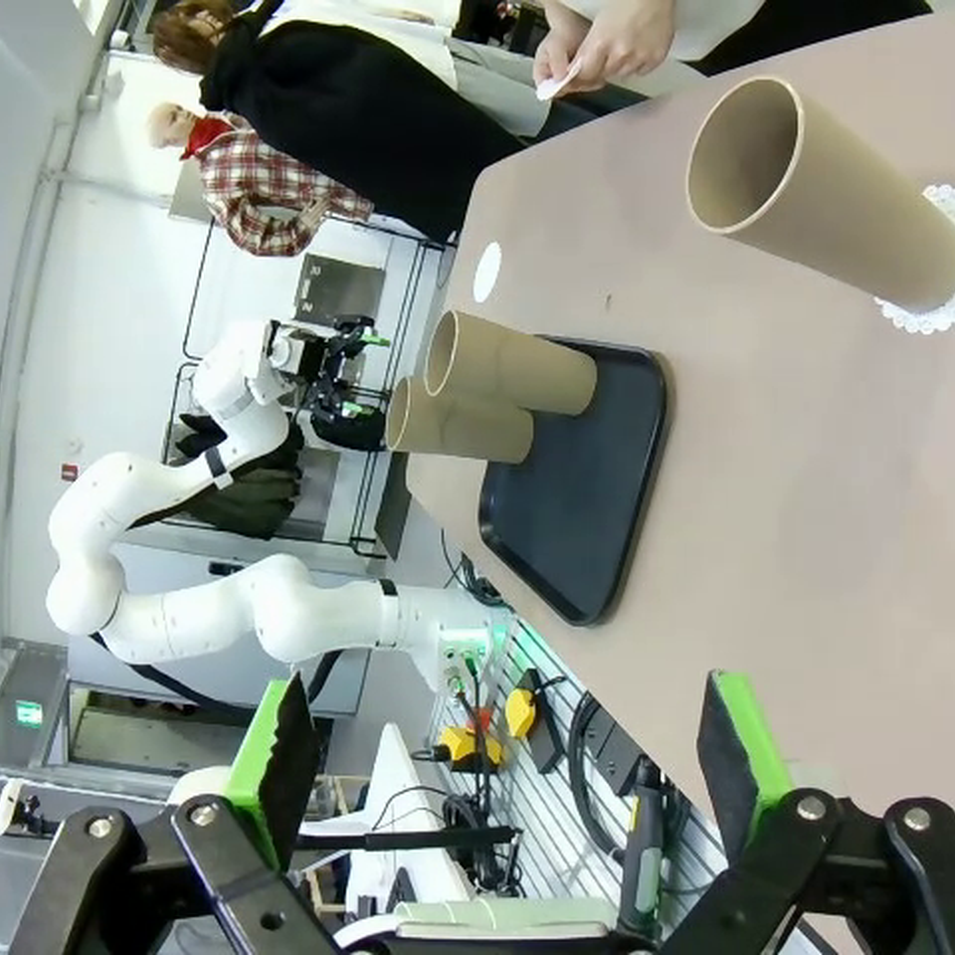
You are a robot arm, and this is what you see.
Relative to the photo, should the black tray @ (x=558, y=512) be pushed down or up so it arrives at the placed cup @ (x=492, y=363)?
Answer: up
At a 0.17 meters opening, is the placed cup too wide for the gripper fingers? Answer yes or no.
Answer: no
